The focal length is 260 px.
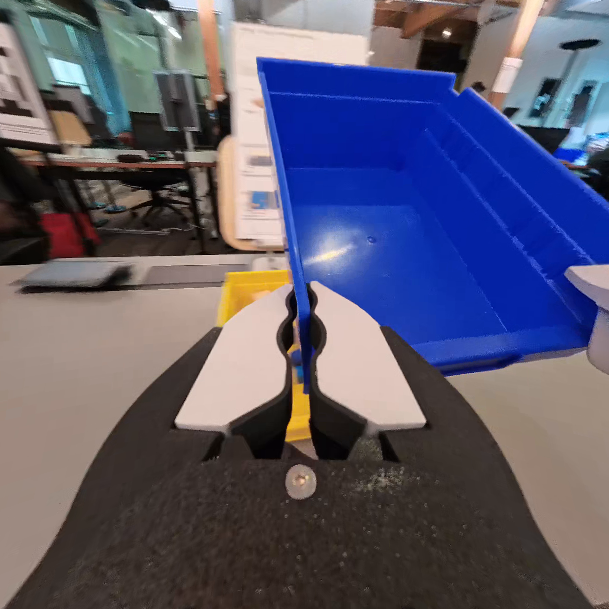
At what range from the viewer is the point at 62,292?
1.907ft

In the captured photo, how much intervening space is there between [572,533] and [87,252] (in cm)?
146.9

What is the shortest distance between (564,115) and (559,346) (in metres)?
7.533

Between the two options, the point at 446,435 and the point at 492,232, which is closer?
the point at 446,435

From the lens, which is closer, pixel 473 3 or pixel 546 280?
pixel 546 280

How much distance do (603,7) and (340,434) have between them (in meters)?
8.227

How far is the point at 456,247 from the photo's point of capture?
0.273 metres

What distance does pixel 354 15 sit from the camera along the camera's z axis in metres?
4.961

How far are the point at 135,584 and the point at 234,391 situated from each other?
1.49 inches

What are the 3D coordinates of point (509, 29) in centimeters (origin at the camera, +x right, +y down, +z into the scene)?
(371.6, -498.4, 462.3)

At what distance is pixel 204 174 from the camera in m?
2.691

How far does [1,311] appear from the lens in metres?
0.525

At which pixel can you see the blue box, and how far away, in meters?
(411, 247), 0.268 meters

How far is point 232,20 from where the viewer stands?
175.27 inches

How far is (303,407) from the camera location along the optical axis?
0.375 m

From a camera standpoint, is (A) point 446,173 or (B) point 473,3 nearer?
(A) point 446,173

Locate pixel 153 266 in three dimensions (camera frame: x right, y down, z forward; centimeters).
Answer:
(-41.1, -10.3, 69.6)

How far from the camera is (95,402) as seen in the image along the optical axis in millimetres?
373

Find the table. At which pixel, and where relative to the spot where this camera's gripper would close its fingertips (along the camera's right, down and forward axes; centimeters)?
(82, 346), offset (-39.6, 8.5, 31.4)
